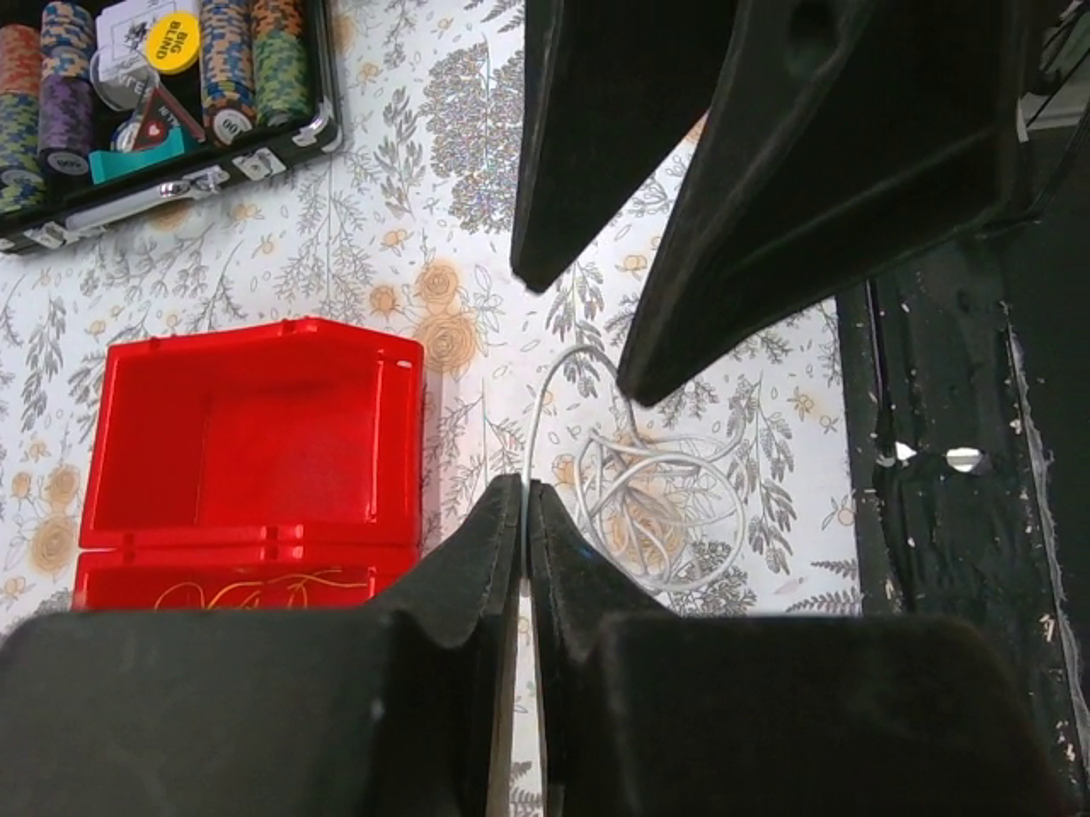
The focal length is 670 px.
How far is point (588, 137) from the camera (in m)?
0.151
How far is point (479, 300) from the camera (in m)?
0.429
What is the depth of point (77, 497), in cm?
46.9
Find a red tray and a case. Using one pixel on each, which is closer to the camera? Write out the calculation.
Red tray: at (266, 438), depth ~ 44.1 cm
Case: at (77, 211), depth ~ 48.6 cm
Compare the depths: 44.1 < 48.6
Closer to the camera: red tray
